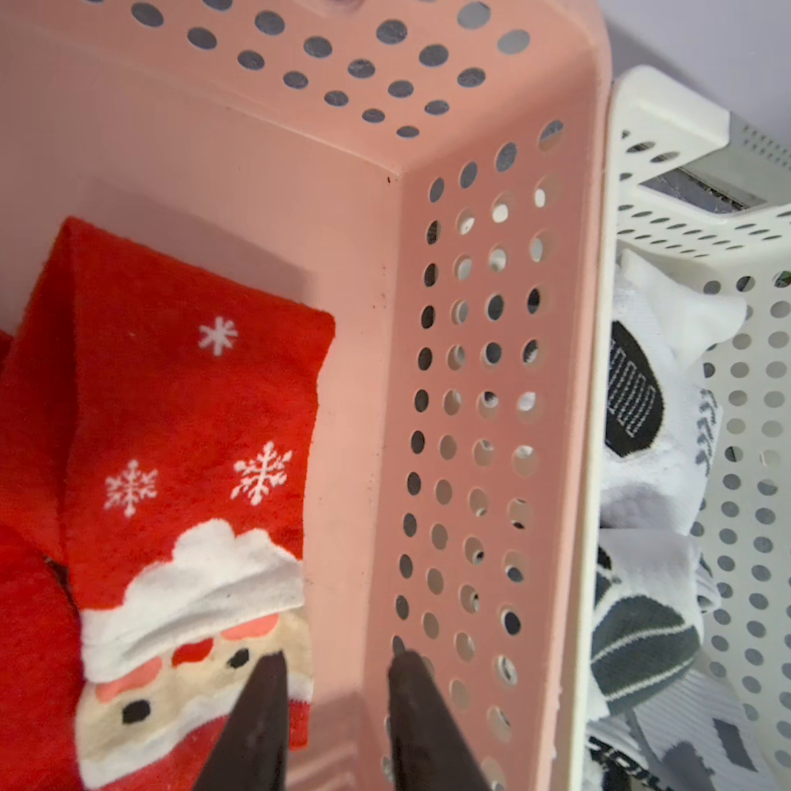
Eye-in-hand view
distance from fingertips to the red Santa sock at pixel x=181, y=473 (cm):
7.3
